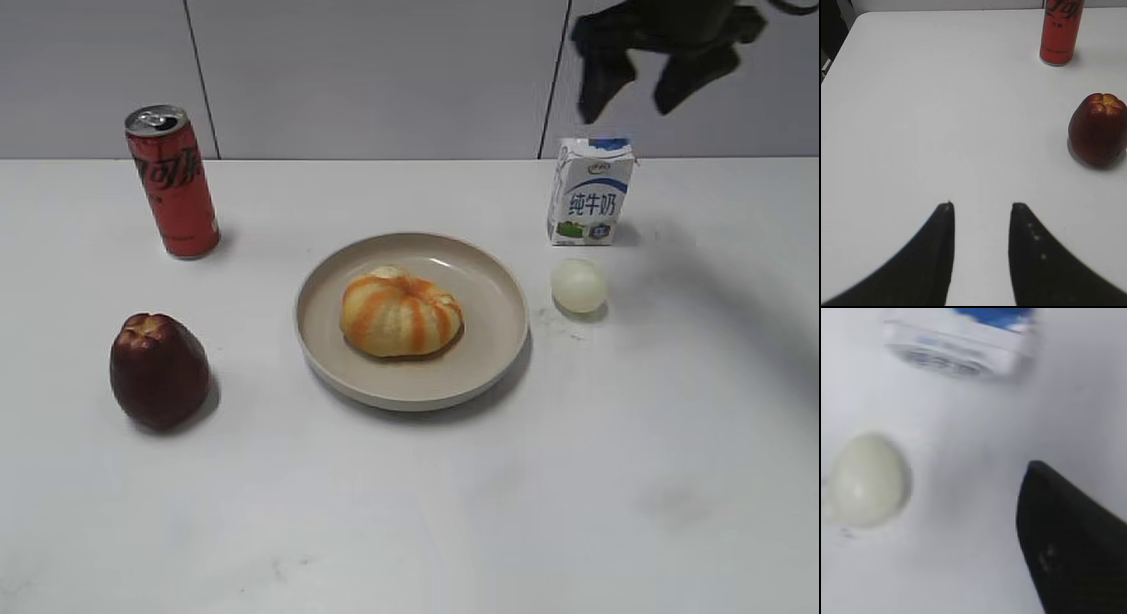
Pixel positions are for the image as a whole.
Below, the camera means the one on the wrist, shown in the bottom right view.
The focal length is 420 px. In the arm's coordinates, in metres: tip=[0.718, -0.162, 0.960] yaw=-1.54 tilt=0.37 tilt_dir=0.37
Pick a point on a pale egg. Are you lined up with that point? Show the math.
Pale egg: pixel (867, 478)
Spot straight below the gripper: (935, 430)
Error right in the image ~ -0.040 m
Error up in the image ~ -0.026 m
Image right, in the arm's axes = (cos(yaw), sin(yaw)) = (cos(-1.54), sin(-1.54)) = (0.031, -1.000)
Image up, in the arm's axes = (-sin(yaw), cos(yaw)) = (1.000, 0.031)
Move = error right * image right + error up * image up = -0.040 * (0.031, -1.000) + (-0.026) * (1.000, 0.031) = (-0.027, 0.039) m
Target = tip + move = (0.718, -0.162) + (-0.027, 0.039) = (0.691, -0.123) m
Distance to move = sqrt((-0.027)**2 + 0.039**2) = 0.047 m
Lined up (within 0.02 m)? 0.047 >= 0.02, so no
